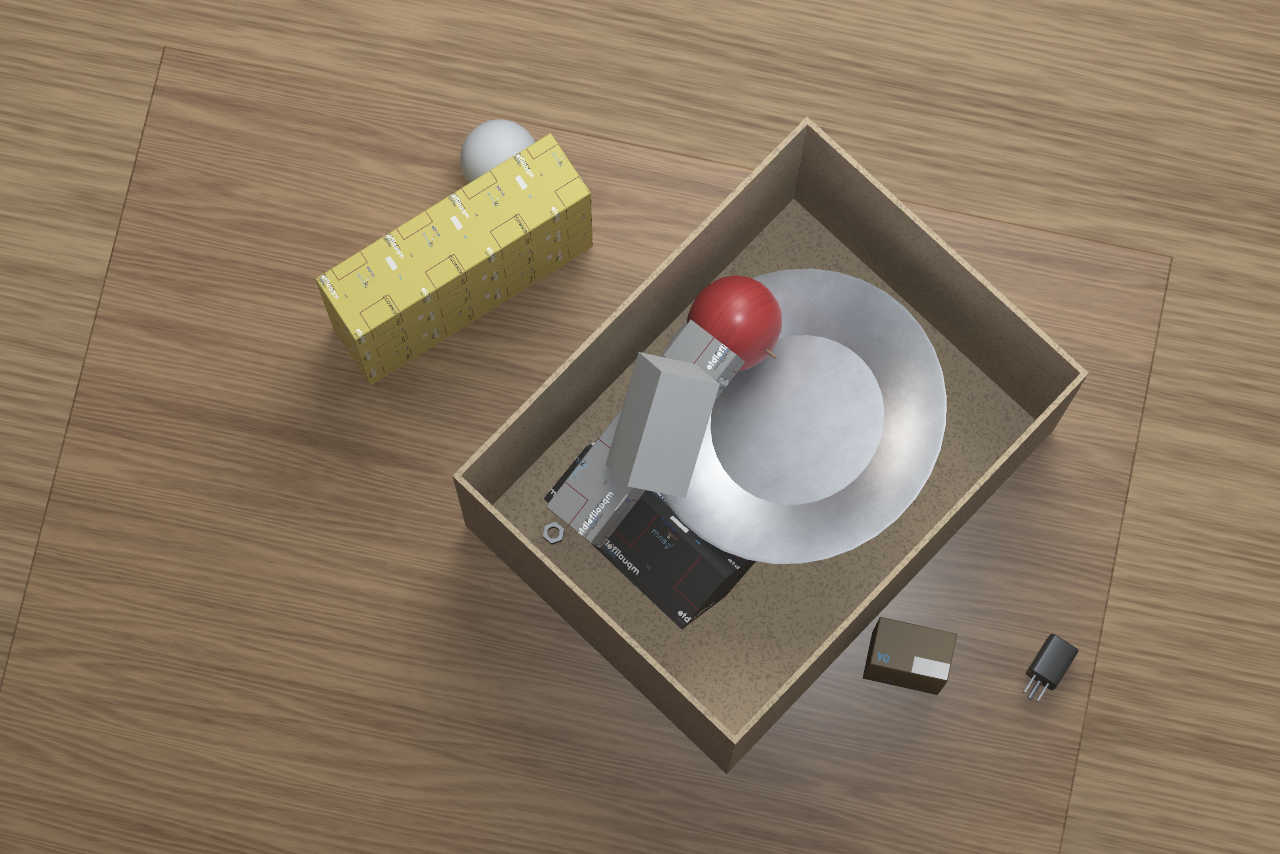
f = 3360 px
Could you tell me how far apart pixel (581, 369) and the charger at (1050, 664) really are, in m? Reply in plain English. That's roughly 0.46 m.
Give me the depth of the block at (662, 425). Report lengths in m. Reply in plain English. Its depth is about 2.58 m.
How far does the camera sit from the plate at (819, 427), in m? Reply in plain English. Depth: 2.71 m.
